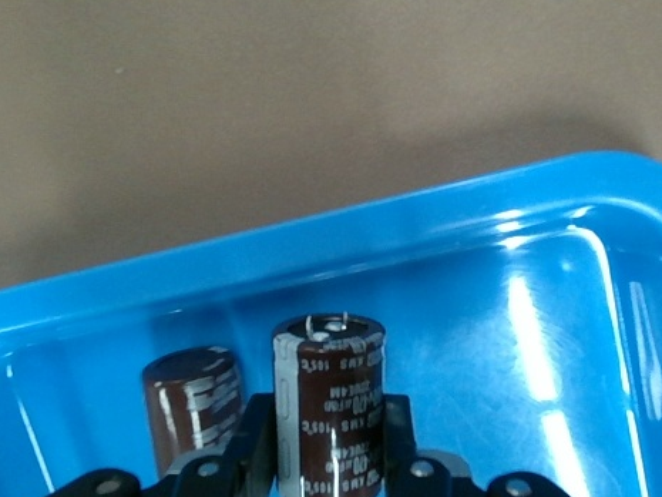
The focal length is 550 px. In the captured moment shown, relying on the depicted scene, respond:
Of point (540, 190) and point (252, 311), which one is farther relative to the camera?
point (252, 311)

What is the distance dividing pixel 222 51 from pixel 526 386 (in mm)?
145

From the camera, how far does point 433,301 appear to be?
176mm

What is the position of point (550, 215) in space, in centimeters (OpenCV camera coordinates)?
(5.7, -0.9, 14.1)

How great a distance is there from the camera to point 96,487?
11.2 cm

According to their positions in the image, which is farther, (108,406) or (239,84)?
(108,406)

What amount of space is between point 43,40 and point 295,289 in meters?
0.116

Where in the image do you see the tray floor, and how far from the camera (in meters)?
[573,316], 0.170 meters

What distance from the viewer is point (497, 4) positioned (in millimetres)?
158

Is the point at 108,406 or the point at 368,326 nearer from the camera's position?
the point at 368,326

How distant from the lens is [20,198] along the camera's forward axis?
0.643 feet

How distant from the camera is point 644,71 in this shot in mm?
155

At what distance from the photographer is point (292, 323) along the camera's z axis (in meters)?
0.149

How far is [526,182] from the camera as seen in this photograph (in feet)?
0.448

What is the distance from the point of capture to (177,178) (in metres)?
0.185

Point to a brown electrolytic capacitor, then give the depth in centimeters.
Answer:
[331,402], 13.7 centimeters

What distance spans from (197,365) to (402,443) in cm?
7.4

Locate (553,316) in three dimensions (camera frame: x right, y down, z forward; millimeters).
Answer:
(71, 22, 171)

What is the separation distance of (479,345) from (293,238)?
0.073 m
